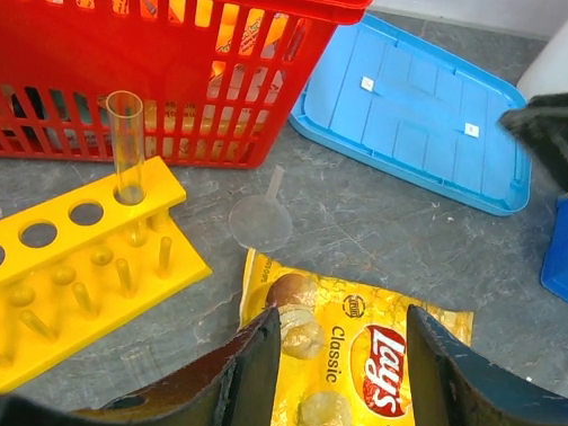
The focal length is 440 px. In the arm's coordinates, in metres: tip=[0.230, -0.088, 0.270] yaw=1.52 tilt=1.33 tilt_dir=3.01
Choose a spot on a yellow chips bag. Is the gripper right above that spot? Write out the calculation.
Yellow chips bag: at (343, 401)
Where the gripper would land: (244, 413)
Error right in the image ~ 0.080 m
Error up in the image ~ 0.010 m
Image right, in the arm's axes = (cos(yaw), sin(yaw)) = (cos(1.52), sin(1.52)) = (0.051, 0.999)
Image up, in the arm's axes = (-sin(yaw), cos(yaw)) = (-0.999, 0.051)
Move = error right * image right + error up * image up = 0.080 * (0.051, 0.999) + 0.010 * (-0.999, 0.051) = (-0.006, 0.080) m
Target = tip + move = (0.230, -0.088) + (-0.006, 0.080) = (0.224, -0.008) m
Distance to move = sqrt((-0.006)**2 + 0.080**2) = 0.080 m
Lined up (within 0.02 m)? 0.080 >= 0.02, so no
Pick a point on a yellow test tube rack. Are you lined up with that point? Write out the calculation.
Yellow test tube rack: at (56, 295)
Where the gripper would land: (244, 413)
Error right in the image ~ -0.158 m
Error up in the image ~ 0.080 m
Image right, in the arm's axes = (cos(yaw), sin(yaw)) = (cos(1.52), sin(1.52)) = (0.051, 0.999)
Image up, in the arm's axes = (-sin(yaw), cos(yaw)) = (-0.999, 0.051)
Move = error right * image right + error up * image up = -0.158 * (0.051, 0.999) + 0.080 * (-0.999, 0.051) = (-0.088, -0.154) m
Target = tip + move = (0.230, -0.088) + (-0.088, -0.154) = (0.142, -0.242) m
Distance to move = sqrt((-0.088)**2 + (-0.154)**2) = 0.177 m
Lined up (within 0.02 m)? 0.177 >= 0.02, so no
